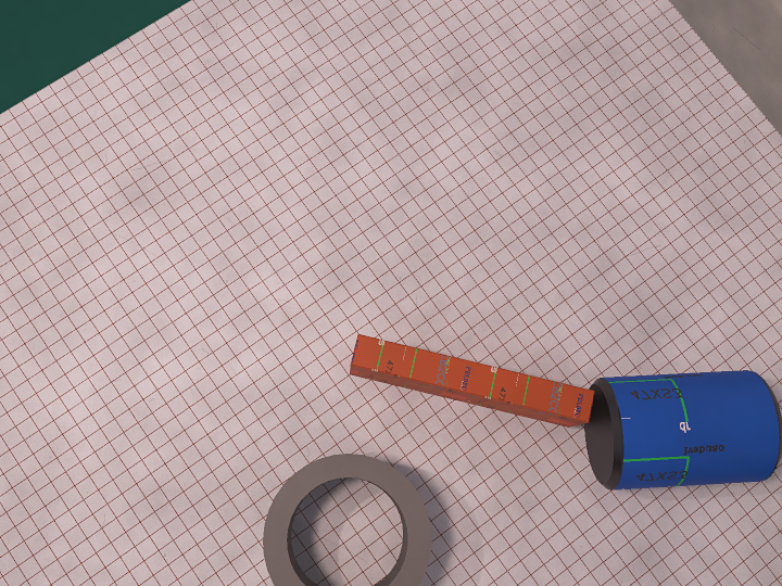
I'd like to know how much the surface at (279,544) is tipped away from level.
0 degrees.

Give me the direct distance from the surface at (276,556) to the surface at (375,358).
14 centimetres.

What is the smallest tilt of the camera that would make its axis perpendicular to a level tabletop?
12 degrees.

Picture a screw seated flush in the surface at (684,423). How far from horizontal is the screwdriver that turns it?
87 degrees.

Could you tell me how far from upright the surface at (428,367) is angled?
90 degrees.

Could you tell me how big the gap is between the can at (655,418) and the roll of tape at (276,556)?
12 centimetres.

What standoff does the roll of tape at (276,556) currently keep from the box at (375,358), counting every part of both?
5 centimetres.

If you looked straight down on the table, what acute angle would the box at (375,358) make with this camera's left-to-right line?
13 degrees.

